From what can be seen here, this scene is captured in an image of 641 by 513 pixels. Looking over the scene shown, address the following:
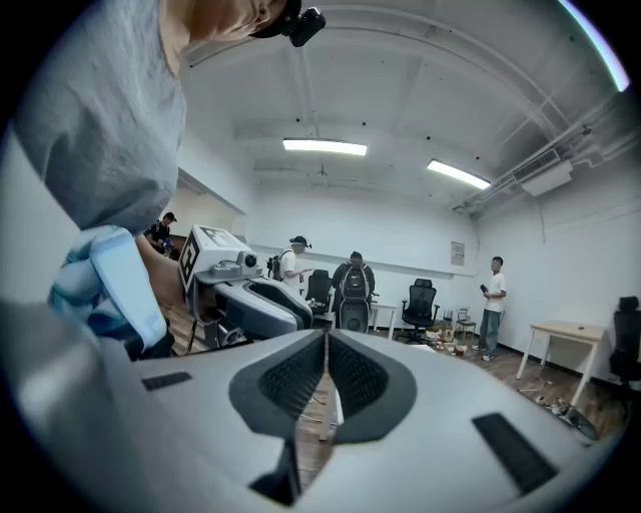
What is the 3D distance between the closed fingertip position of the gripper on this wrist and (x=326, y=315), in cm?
319.8

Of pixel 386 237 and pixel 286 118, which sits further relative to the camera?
pixel 386 237

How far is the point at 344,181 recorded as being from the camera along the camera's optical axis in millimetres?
3098

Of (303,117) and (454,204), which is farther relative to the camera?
(454,204)

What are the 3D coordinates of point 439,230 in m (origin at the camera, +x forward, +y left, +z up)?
(3.007, -2.606, 0.549)

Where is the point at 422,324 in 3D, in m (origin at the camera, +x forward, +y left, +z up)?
(2.142, -1.591, -1.149)

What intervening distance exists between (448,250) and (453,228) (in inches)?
22.72

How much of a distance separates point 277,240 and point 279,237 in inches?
3.17

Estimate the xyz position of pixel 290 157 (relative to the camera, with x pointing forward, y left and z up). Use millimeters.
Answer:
(2809, 730, 2022)

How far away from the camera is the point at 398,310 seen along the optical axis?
9.751 ft

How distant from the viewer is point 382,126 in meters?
1.857

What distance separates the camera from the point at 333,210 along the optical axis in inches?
127.34

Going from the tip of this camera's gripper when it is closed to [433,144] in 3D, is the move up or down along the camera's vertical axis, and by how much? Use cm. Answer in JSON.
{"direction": "up", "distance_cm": 187.5}

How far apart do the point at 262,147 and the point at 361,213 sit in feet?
8.126

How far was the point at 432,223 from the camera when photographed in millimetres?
3035

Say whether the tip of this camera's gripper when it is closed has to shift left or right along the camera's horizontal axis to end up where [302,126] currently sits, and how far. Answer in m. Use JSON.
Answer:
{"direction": "left", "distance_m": 0.375}

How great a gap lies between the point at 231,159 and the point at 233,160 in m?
0.057

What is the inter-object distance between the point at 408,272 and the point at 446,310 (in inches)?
52.75

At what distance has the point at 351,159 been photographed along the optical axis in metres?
2.664

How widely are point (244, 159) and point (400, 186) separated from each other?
333.3 cm

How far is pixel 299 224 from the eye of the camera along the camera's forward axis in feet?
10.726

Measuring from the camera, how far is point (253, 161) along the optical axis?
2.975m

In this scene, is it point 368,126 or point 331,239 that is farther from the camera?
point 331,239

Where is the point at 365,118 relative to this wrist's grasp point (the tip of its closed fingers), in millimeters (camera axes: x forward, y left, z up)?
(1681, -592, 2095)

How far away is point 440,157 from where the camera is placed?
2.051 m
